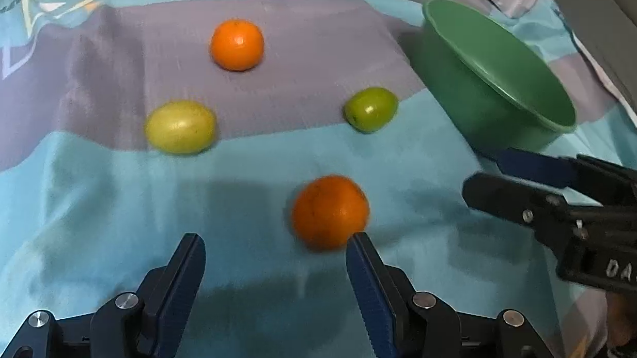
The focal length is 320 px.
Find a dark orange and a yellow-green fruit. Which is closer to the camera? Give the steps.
Dark orange: at (330, 209), depth ~ 15.6 cm
Yellow-green fruit: at (181, 127), depth ~ 18.2 cm
Depths: 15.6 < 18.2
Closer: dark orange
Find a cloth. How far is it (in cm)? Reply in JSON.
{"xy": [43, 200], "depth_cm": 13.3}
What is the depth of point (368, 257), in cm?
9.7
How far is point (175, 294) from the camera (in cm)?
8.2
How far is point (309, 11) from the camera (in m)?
0.314
